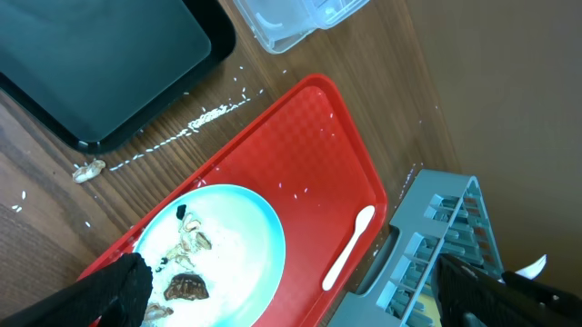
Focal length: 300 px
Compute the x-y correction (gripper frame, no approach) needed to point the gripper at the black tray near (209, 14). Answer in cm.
left 8.3 centimeters, up 7.8 centimeters
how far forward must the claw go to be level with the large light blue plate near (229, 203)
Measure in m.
approximately 0.214 meters
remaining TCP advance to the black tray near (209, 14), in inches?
approximately 10.5 inches
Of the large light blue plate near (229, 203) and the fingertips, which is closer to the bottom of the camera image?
the fingertips
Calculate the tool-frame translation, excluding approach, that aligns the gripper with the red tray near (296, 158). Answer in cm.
right 0.7 centimeters, down 10.0 centimeters
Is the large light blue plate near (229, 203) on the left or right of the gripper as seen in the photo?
left
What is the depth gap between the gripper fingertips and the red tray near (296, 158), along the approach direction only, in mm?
approximately 299 millimeters
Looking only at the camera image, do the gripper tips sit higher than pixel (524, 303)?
yes
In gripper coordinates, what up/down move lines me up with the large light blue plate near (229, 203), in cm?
down 11.9 centimeters
